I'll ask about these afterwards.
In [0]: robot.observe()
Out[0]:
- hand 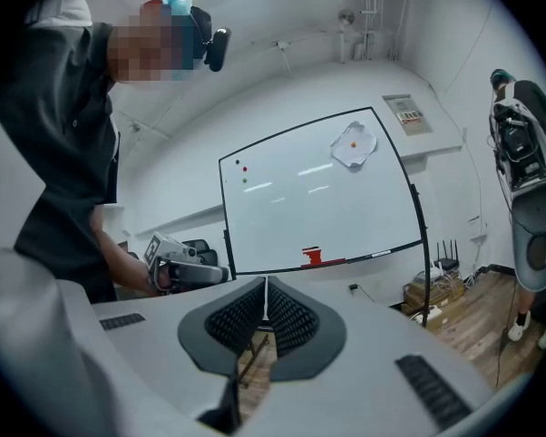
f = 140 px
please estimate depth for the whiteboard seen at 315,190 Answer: 31.3 in.
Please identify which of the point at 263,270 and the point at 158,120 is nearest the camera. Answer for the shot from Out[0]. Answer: The point at 263,270.
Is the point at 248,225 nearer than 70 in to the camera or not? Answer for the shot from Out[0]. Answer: Yes.
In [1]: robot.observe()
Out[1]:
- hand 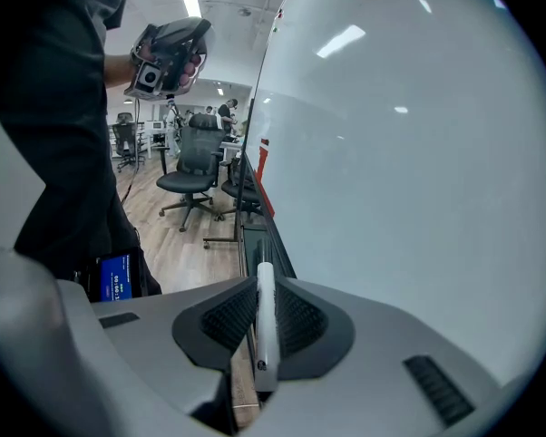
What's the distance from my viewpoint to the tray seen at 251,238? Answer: 7.9 in.
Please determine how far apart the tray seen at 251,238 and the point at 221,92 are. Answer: 167.1 in.
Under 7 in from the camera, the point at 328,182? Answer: Yes.
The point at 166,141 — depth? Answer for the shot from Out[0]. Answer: 74.5 in.
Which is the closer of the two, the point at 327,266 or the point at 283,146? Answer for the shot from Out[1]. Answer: The point at 327,266.
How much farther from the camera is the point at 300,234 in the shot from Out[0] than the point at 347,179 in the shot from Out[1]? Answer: 28.6 in.
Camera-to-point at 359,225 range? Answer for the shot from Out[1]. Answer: 3.2 in.
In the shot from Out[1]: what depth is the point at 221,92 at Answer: 102.5 in.
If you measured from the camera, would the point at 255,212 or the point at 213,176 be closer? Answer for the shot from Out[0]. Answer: The point at 255,212.
